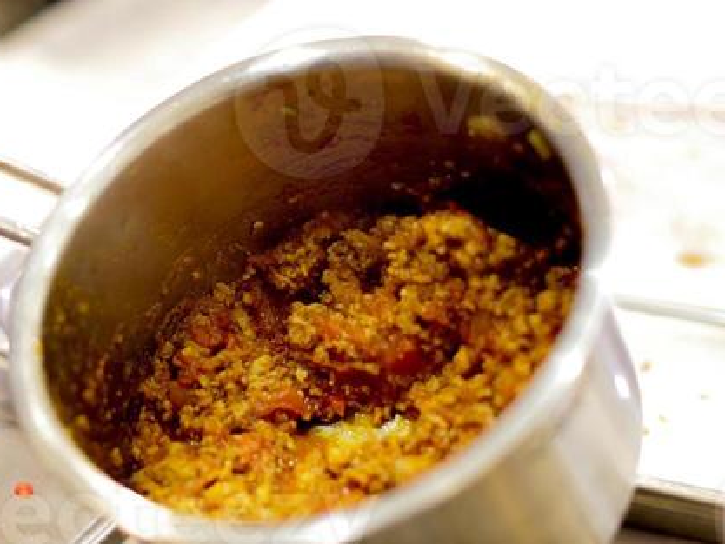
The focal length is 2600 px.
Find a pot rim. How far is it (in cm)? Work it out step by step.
Pixel: (407, 494)
Edge pixels: (32, 437), (600, 181)
Span in the image = sqrt((600 - 32)^2 + (437 - 181)^2) = 623 px
Actual span ≈ 18.2 cm
Distance = focal length * actual span / span in the image = 2600 * 18.2 / 623 = 76.0 cm
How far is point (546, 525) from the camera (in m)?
0.743
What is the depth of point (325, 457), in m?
0.837
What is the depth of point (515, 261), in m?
0.834
